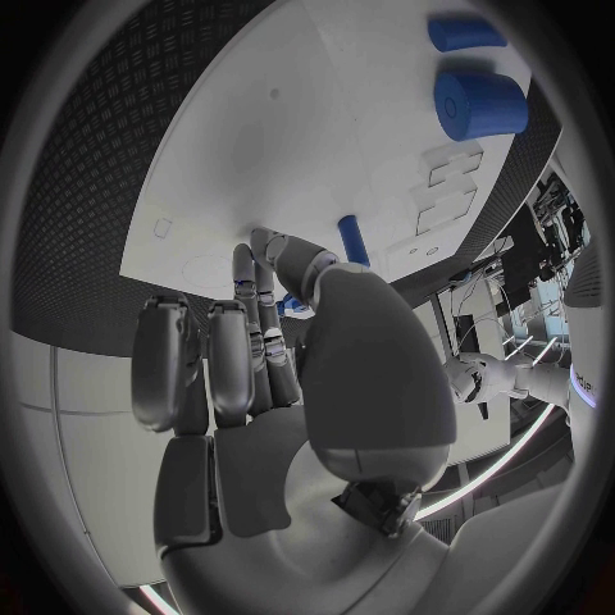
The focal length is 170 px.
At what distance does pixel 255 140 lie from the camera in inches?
3.06

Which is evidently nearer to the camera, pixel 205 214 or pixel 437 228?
pixel 205 214

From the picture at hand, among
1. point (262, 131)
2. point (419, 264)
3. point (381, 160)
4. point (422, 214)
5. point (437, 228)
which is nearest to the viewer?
point (262, 131)

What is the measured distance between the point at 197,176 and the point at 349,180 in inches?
4.06

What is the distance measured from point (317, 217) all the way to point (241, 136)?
0.081 metres

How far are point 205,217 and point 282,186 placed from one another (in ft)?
0.202

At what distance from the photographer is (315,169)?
101 mm

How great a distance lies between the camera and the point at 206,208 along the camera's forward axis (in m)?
0.107

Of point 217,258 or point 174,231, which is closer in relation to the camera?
point 174,231

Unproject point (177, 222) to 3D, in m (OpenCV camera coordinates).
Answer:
(-0.098, -0.053, 0.109)

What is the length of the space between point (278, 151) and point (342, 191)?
5.6 cm

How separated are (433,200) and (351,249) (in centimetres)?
9.3

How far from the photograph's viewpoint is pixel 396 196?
0.424 feet

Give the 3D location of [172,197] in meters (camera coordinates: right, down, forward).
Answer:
(-0.089, -0.060, 0.091)

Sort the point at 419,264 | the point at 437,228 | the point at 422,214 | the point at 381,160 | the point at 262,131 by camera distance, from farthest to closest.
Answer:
the point at 419,264, the point at 437,228, the point at 422,214, the point at 381,160, the point at 262,131

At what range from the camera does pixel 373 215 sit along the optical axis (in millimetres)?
148

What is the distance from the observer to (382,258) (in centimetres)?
22.7

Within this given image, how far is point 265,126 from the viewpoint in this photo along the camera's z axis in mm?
72

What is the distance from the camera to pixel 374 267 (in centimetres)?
24.2

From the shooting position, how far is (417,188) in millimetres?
120

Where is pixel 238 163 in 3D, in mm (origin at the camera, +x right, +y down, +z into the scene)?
(-38, -69, 87)

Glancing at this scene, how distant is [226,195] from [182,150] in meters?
0.039

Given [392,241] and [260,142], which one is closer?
[260,142]
